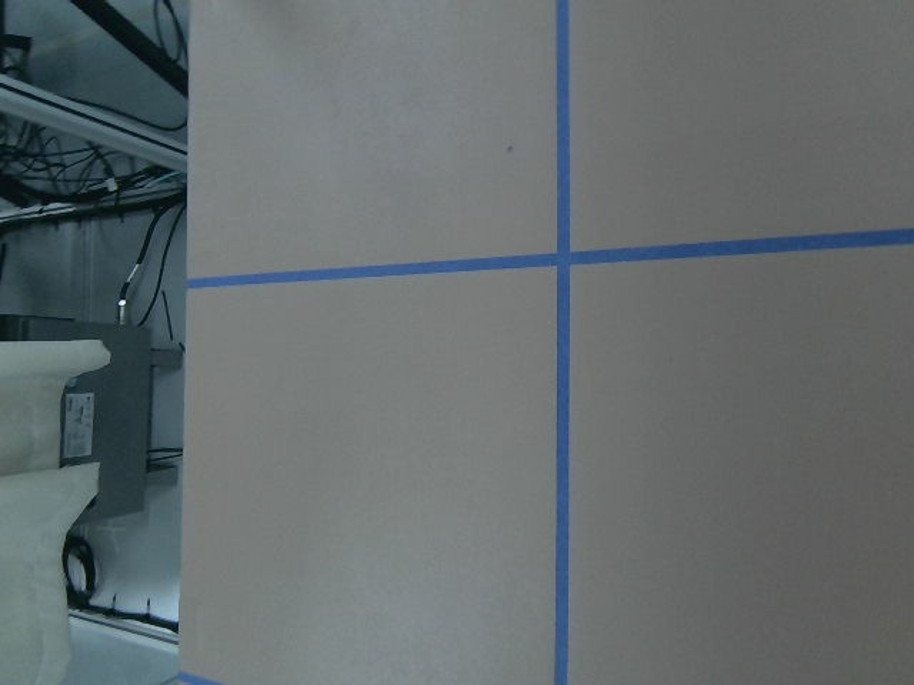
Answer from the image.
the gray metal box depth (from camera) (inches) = 58.9
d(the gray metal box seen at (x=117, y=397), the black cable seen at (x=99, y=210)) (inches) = 22.5
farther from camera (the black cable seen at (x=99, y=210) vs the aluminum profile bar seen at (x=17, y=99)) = black cable
